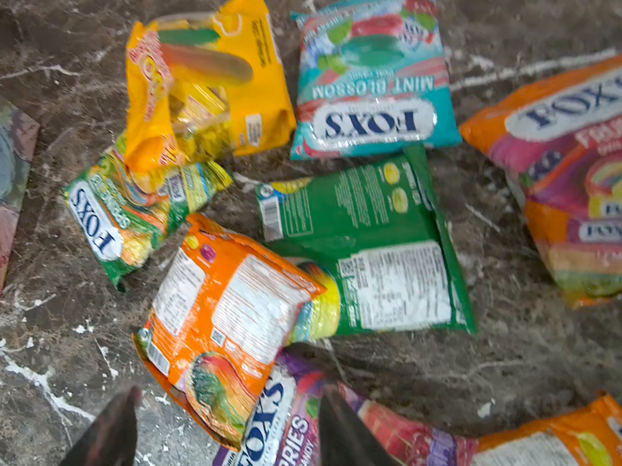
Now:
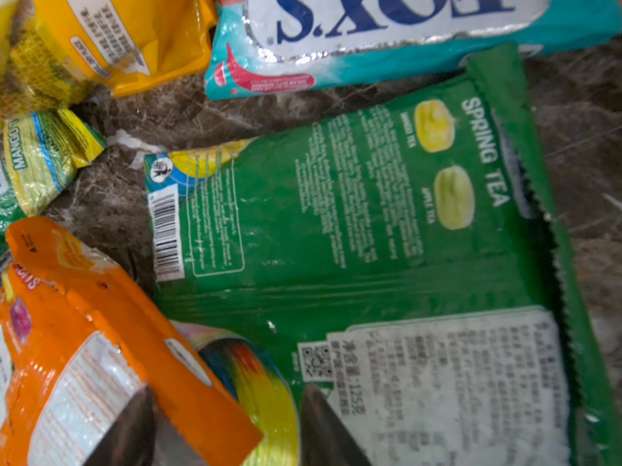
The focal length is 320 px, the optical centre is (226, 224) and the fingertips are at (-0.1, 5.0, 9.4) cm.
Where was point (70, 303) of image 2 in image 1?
[237, 242]
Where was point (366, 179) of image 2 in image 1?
[365, 193]
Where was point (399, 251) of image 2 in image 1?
[379, 221]
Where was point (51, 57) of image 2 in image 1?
[227, 139]
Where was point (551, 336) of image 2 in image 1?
[438, 252]
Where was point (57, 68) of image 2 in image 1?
[225, 144]
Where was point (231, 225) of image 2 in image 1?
[306, 213]
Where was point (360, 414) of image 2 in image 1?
[366, 287]
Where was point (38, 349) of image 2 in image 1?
[221, 264]
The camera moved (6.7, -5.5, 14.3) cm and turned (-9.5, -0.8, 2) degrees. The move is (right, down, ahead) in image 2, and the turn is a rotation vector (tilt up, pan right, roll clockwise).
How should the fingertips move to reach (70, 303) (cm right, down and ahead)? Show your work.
Same point in image 1: (237, 242)
Lens distortion: small
With the camera's turn undone = (237, 242) rotated by (9.5, 0.8, -2) degrees = (241, 188)
Parallax in x = 241 - 70 = 171 px
Pixels from centre = 241 - 226 = 15 px
Depth = (focal length · move right - pixels from centre · move ahead) / parallax = (320 · 6.7 - 15 · 14.3) / 171 = (2144 - 214.5) / 171 = 1929.5 / 171 = 11.3 cm
Right of the camera ≈ -5.5 cm
Down from the camera ≈ 2.6 cm
From the fingertips = (right, down, depth) - fingertips = (-5.5, 2.6, 11.3) - (-0.1, 5.0, 9.4) = (-5.4, -2.4, 1.9) cm
Between the fingers? no
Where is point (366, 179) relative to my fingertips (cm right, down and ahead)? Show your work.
Same point in image 1: (365, 193)
Lens distortion: small
With the camera's turn undone = (365, 193) rotated by (9.5, 0.8, -2) degrees = (373, 133)
Parallax in y = 133 - 179 = -46 px
Pixels from centre = 133 - 224 = -91 px
Depth = (focal length · move down - pixels from centre · move ahead) / parallax = (320 · (-5.5) - (-91) · 14.3) / (-46) = (-1760 - (-1301.3)) / (-46) = -458.7 / (-46) = 10.0 cm
Right of the camera = (x - centre x) · depth / focal length = (366 - 226) · 10.0 / 320 = 4.4 cm
Down from the camera = (y - centre y) · depth / focal length = (179 - 224) · 10.0 / 320 = -1.4 cm
From the fingertips = (right, down, depth) - fingertips = (4.4, -1.4, 10.0) - (-0.1, 5.0, 9.4) = (4.5, -6.4, 0.6) cm
Between the fingers? no
